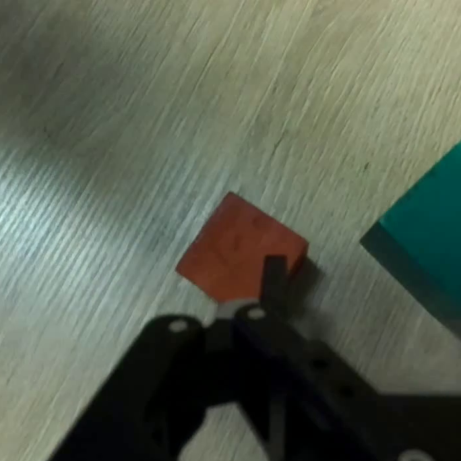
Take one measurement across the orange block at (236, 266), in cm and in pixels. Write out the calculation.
Real size: about 3.9 cm
Edges: (213, 301), (271, 217)
Apparent size = sqrt((271 - 213)^2 + (301 - 217)^2) = 102 px
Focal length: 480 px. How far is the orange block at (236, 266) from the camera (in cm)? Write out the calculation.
Depth = focal length * real size / apparent size = 480 * 3.9 / 102 = 18.4 cm
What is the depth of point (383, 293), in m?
0.224
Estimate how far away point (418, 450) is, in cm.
7.3
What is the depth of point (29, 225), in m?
0.230
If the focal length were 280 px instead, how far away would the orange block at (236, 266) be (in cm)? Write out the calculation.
Depth = focal length * real size / apparent size = 280 * 3.9 / 102 = 10.7 cm
